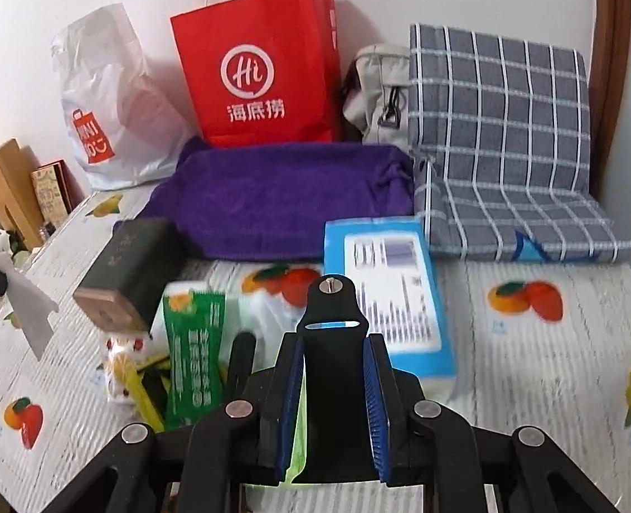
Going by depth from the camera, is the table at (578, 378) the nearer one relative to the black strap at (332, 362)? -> no
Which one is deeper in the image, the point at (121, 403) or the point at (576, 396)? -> the point at (121, 403)
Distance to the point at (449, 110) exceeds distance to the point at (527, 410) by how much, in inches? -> 6.4 in
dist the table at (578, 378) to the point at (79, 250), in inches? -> 25.6 in
